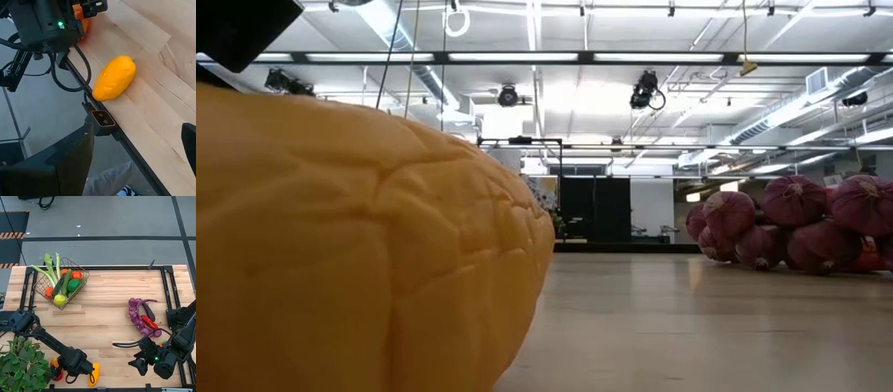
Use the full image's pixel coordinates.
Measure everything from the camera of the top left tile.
range to the edge rail at pixel (136, 155) from gripper tips - 242 millimetres.
